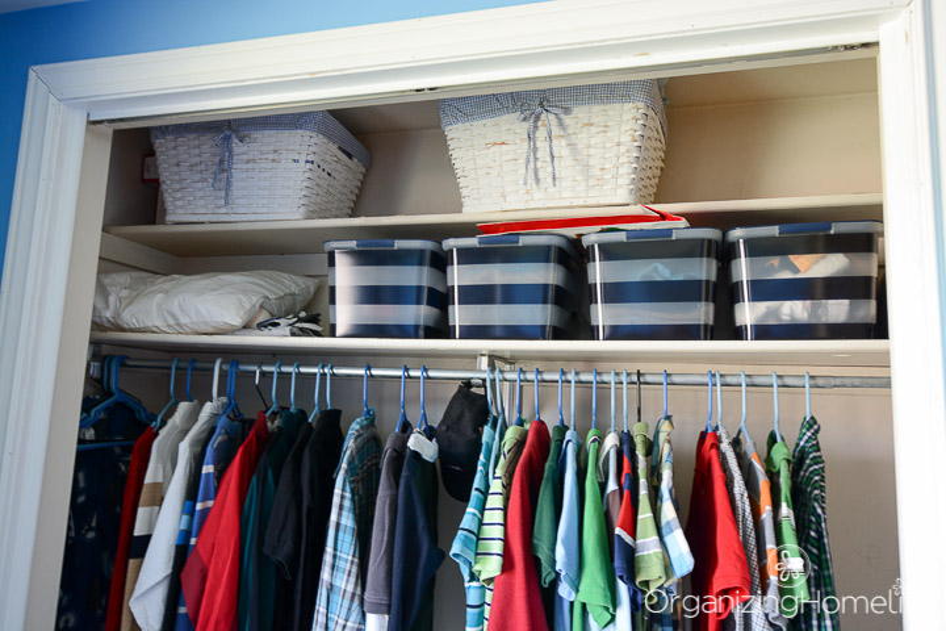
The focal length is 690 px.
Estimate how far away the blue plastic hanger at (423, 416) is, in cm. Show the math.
Opposite edges: (422, 365), (426, 437)
Actual span ≈ 17.2 cm
Apparent span = √((426 − 422)² + (437 − 365)²) = 72 px
Distance from the camera = focal length × actual span / apparent span = 690 × 17.2 / 72 = 164.8 cm
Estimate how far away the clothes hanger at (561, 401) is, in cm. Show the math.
Opposite edges: (560, 368), (561, 426)
Actual span ≈ 13.4 cm
Apparent span = √((561 − 560)² + (426 − 368)²) = 58 px
Distance from the camera = focal length × actual span / apparent span = 690 × 13.4 / 58 = 159.4 cm
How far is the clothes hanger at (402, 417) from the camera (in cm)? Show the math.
Opposite edges: (408, 368), (401, 433)
Actual span ≈ 15.5 cm
Apparent span = √((408 − 401)² + (433 − 368)²) = 65 px
Distance from the camera = focal length × actual span / apparent span = 690 × 15.5 / 65 = 164.5 cm
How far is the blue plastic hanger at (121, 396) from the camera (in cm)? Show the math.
Opposite edges: (81, 417), (153, 417)
Actual span ≈ 19.4 cm
Apparent span = 153 − 81 = 72 px
Distance from the camera = focal length × actual span / apparent span = 690 × 19.4 / 72 = 185.9 cm
